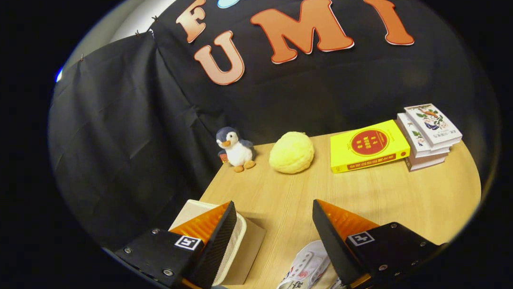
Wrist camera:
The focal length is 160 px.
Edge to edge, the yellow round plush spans 14.2 cm.
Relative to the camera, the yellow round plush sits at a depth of 50.1 cm.
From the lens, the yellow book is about 41.7 cm away.
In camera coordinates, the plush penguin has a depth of 66.0 cm.
